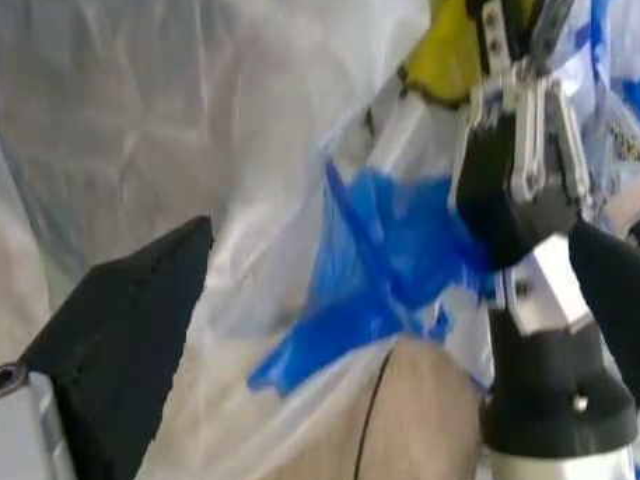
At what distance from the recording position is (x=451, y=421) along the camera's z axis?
2.348ft

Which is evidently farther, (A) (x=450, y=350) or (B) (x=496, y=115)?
(A) (x=450, y=350)

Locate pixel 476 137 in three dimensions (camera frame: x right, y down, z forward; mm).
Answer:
(70, -34, 196)

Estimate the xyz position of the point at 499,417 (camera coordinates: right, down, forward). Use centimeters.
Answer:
(8.2, 6.1, 20.4)

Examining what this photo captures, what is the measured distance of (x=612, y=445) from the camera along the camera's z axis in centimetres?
17.9

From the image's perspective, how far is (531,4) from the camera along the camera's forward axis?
0.637ft

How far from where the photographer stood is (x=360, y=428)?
2.074 feet

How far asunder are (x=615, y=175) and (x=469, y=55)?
611 millimetres

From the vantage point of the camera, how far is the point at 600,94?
2.181ft

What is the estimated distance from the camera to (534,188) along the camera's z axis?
7.17 inches

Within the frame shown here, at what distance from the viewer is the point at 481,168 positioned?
0.19m

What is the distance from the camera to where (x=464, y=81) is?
0.21m

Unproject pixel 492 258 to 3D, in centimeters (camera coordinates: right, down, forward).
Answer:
(7.6, 0.6, 19.5)

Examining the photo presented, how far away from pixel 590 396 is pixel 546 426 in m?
0.02

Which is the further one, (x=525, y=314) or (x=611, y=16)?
(x=611, y=16)

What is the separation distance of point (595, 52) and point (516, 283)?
1.959 ft

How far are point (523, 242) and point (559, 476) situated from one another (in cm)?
7.5

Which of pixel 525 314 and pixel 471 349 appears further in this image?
pixel 471 349

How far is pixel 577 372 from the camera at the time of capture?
18.6 centimetres

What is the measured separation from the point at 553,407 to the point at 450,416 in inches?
22.16

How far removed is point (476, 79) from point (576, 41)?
0.57 m
